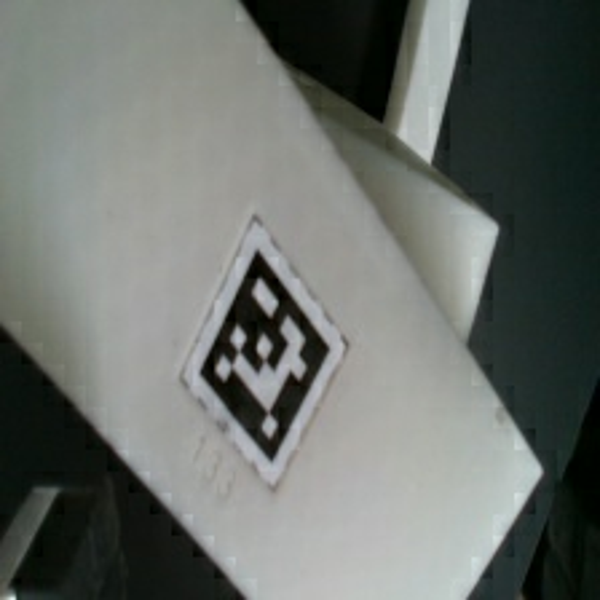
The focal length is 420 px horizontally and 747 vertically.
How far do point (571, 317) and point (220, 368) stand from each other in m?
0.278

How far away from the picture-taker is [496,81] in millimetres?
250

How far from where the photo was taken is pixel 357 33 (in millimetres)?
238

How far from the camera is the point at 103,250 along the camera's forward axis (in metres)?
0.083

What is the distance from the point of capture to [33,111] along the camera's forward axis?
78mm

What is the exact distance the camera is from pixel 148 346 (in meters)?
0.086

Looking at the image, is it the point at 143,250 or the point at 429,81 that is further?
the point at 429,81

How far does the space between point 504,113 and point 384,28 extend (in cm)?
8.0

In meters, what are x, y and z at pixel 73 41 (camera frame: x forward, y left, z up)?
(0.076, 0.041, 0.026)

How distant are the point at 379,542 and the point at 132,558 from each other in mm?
240

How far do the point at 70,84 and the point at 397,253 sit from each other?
6.5 cm

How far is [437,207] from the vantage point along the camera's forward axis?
0.116 meters

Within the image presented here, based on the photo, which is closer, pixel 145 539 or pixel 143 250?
pixel 143 250

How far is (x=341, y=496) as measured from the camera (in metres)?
0.096

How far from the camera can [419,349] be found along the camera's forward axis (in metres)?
0.092

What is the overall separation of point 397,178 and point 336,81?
0.137m

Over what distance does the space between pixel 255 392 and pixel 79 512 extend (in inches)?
1.37

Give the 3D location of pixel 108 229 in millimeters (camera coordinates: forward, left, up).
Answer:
(82, 38, 7)

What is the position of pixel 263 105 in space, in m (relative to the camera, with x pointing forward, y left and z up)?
(0.081, 0.008, 0.020)

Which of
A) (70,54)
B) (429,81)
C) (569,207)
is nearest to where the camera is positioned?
(70,54)

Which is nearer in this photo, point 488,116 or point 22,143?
point 22,143

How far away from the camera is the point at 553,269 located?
27.7 centimetres

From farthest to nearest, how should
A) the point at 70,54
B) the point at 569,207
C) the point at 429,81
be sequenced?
the point at 569,207 > the point at 429,81 > the point at 70,54
